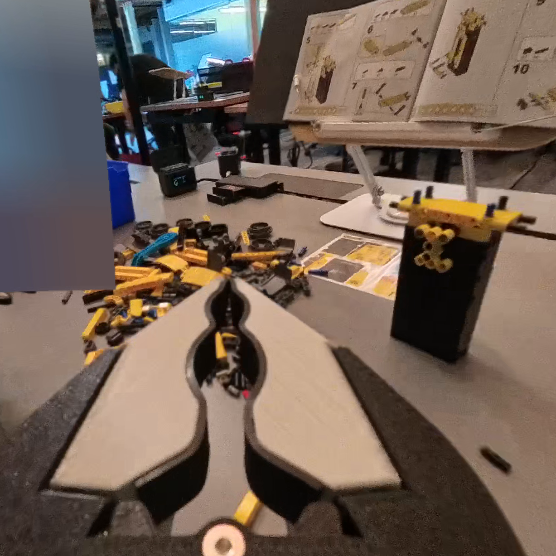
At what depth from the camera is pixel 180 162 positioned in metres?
0.845

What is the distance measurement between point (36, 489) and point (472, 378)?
30.7 cm

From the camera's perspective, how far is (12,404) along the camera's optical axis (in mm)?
279

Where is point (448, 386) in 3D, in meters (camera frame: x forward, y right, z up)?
(0.288, 0.126, -0.084)

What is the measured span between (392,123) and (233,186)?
14.61 inches

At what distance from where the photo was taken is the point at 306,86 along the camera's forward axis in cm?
54.6

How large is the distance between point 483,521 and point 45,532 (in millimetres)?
70

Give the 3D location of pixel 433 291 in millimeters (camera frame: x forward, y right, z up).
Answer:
(297, 115, -13)

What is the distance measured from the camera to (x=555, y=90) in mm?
378

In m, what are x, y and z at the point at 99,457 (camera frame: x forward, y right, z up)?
(0.062, -0.034, -0.034)

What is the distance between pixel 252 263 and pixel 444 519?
420 mm

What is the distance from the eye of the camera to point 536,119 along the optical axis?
15.11 inches

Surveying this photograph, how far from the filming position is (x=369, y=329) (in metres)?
0.353

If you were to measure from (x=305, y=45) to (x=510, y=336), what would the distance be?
45.3 cm

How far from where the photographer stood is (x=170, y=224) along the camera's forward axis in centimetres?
65.1

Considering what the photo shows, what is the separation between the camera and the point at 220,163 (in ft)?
2.958

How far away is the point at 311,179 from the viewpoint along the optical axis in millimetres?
827
